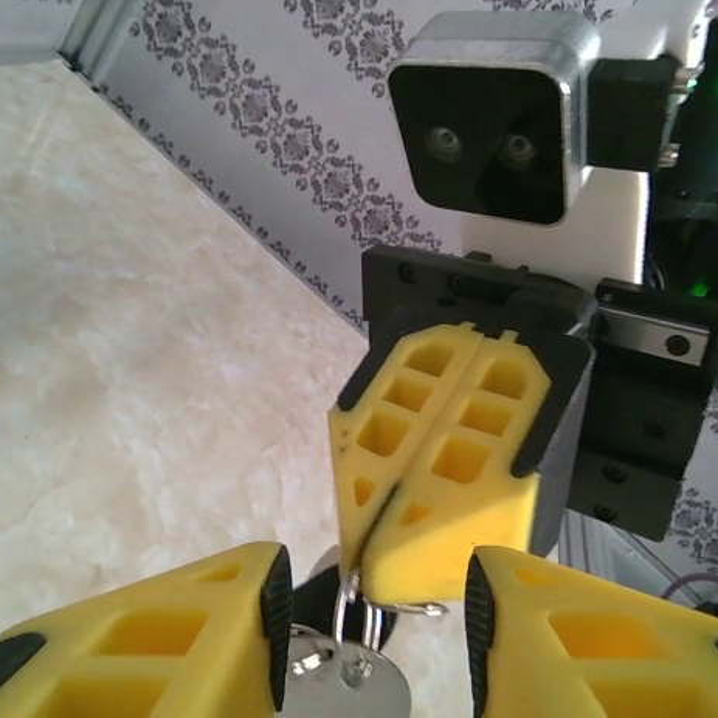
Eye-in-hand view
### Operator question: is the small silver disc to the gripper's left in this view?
Yes

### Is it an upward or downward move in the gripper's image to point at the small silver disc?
Head down to aim at the small silver disc.

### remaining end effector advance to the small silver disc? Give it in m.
The small silver disc is 0.011 m ahead.

